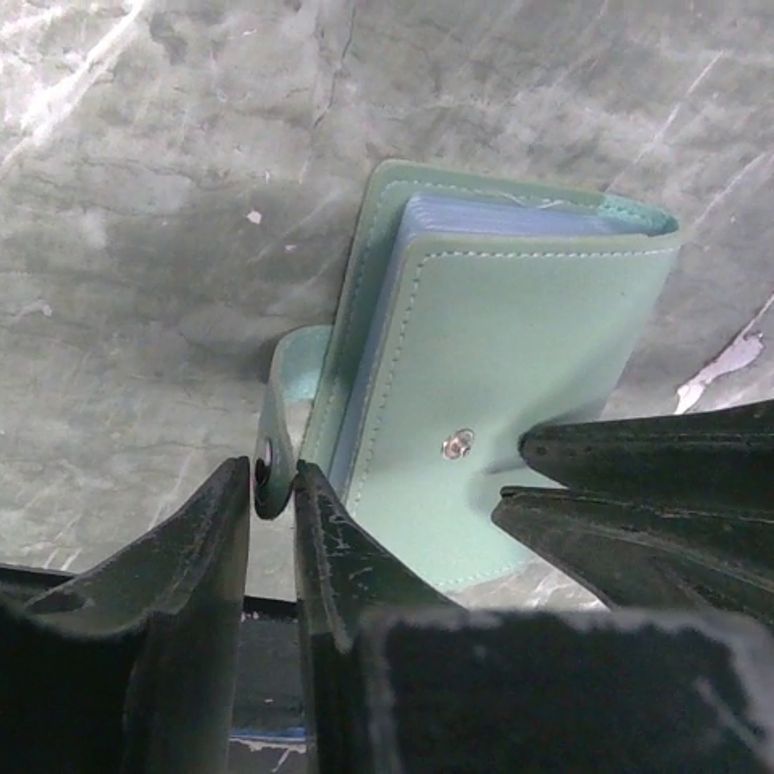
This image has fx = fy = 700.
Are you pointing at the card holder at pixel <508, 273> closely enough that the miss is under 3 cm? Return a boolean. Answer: false
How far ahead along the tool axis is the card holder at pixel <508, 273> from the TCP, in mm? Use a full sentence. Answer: Along where the gripper points, the separation between its tips and the card holder at pixel <508, 273> is 24 mm.
